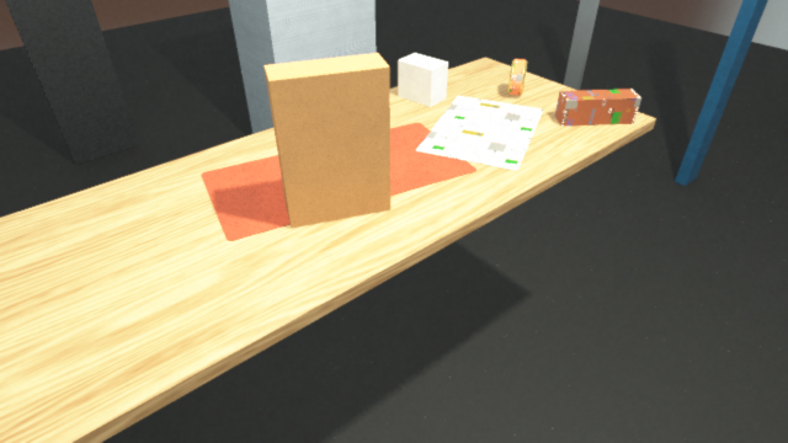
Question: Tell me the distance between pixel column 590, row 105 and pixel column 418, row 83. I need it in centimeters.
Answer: 39.2

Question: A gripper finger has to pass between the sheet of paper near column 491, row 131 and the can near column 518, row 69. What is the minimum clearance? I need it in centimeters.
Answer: 3.7

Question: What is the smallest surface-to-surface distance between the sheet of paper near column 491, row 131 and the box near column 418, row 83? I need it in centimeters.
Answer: 2.3

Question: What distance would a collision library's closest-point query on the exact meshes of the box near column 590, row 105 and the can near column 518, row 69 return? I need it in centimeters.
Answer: 10.7

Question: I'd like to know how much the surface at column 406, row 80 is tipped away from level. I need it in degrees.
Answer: 90

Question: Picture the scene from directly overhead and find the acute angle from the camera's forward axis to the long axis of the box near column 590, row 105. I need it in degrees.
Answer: 87

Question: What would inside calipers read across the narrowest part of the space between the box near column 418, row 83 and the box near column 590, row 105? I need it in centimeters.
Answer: 26.3

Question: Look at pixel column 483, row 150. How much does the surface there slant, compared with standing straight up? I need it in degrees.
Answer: 90

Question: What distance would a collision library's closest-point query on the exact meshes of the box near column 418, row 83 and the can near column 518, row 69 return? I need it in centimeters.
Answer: 14.9

